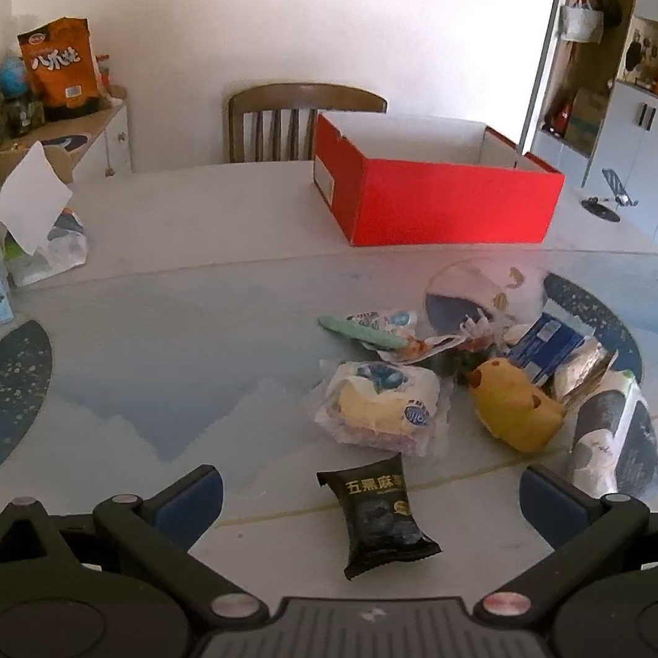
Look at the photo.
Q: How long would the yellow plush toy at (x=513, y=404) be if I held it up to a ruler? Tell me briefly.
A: Probably 0.076 metres.
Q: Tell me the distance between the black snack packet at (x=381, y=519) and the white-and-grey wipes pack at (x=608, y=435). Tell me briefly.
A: About 0.146 metres, straight-line.
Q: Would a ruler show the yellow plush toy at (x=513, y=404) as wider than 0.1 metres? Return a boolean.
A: false
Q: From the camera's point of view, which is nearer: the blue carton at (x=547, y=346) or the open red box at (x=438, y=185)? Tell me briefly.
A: The blue carton sits closer.
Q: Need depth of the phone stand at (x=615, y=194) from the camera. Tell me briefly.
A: Roughly 0.717 metres from the viewpoint.
